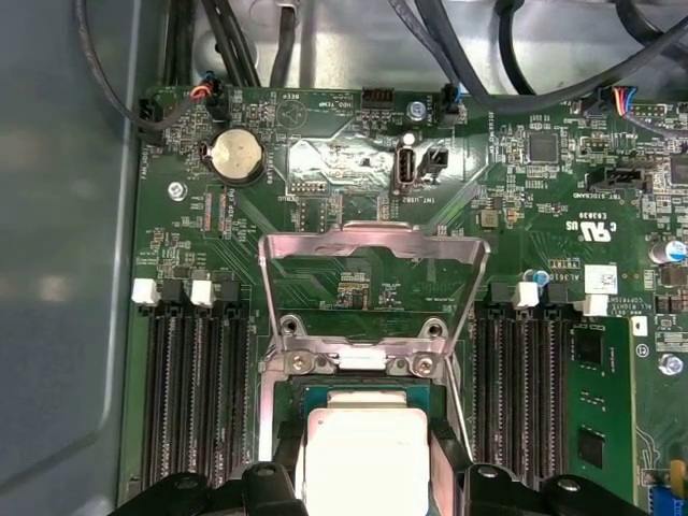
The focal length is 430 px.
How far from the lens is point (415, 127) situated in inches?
6.79

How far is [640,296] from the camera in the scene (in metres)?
0.167

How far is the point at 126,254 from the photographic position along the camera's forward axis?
6.41 inches

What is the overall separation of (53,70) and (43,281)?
0.061m

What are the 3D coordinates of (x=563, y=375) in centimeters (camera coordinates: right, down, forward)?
(8.3, 4.2, 15.8)

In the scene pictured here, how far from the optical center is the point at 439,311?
16.6 cm

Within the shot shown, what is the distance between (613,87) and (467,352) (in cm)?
11.2

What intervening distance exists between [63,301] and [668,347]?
217 millimetres

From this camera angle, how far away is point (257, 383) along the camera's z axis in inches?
6.34

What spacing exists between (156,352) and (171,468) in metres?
0.043

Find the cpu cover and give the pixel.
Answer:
[371, 240]

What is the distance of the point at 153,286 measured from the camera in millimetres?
149

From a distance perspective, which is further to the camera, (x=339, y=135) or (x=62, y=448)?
(x=339, y=135)

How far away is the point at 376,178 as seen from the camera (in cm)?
17.0

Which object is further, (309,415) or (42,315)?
(309,415)

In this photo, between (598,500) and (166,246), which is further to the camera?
(166,246)

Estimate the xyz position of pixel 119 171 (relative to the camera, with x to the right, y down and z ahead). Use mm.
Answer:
(-84, -34, 160)

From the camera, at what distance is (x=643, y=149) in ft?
0.565
